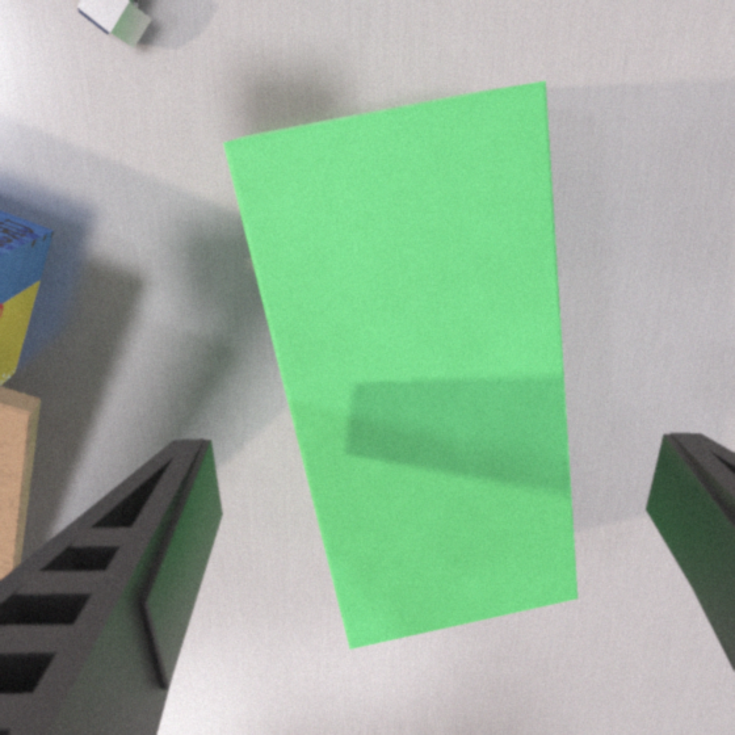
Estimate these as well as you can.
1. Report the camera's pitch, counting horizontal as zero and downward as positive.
68°
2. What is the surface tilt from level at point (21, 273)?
90°
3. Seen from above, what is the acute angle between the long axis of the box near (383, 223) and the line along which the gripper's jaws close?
81°
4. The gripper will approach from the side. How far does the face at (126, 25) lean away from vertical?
30°
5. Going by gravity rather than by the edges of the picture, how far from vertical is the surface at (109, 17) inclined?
89°
